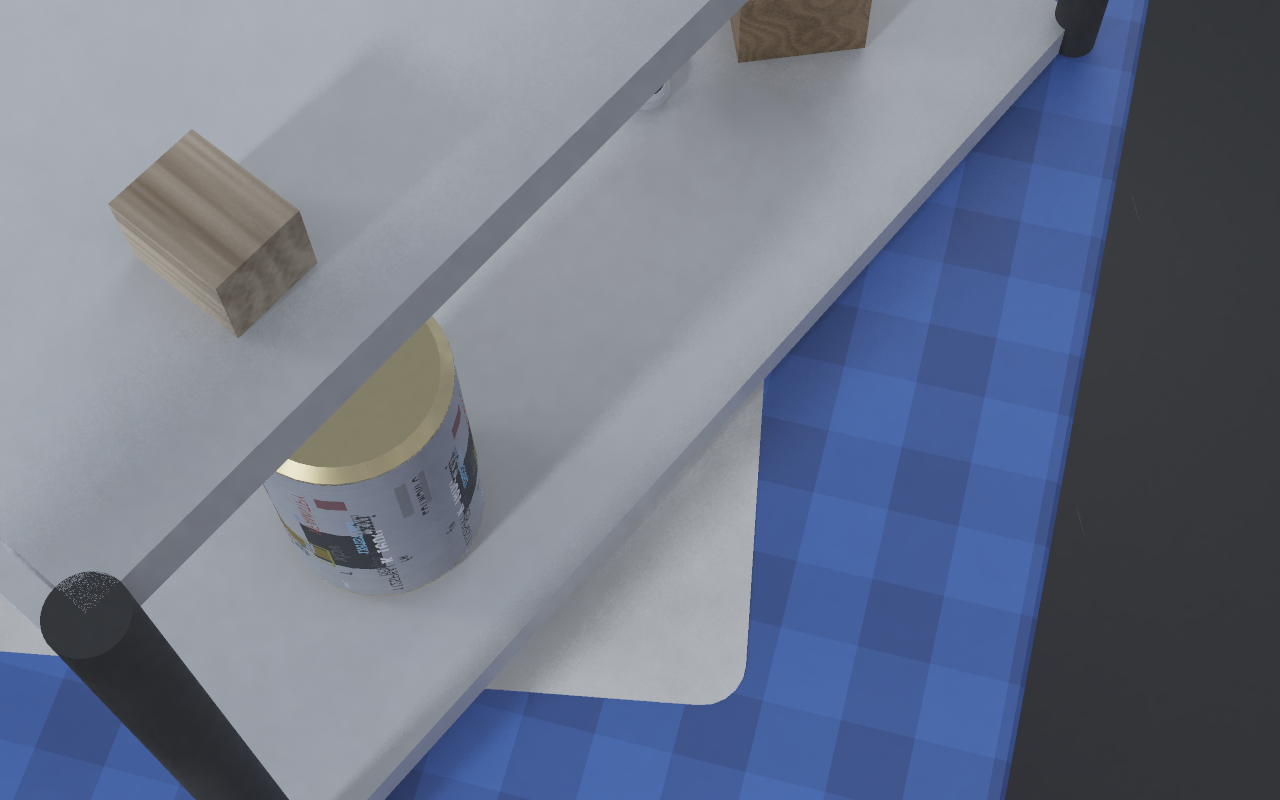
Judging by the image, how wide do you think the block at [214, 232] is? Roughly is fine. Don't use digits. Forty-two millimetres.
